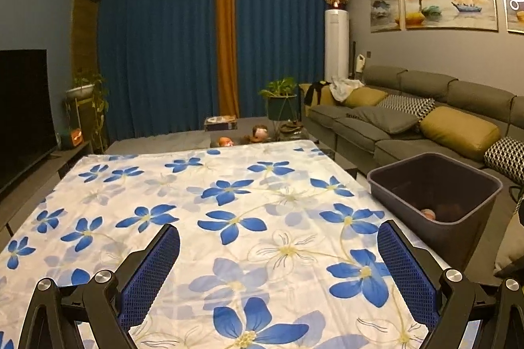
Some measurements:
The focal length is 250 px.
If only the left half of the picture were kept, would the part of the dark grey trash bin at (x=461, y=193) be cropped out? Answer in JSON. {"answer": "yes"}
Which image half, right or left, should the arm drop a lid in so it shares a side with the part of the dark grey trash bin at (x=461, y=193)? Answer in JSON. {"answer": "right"}
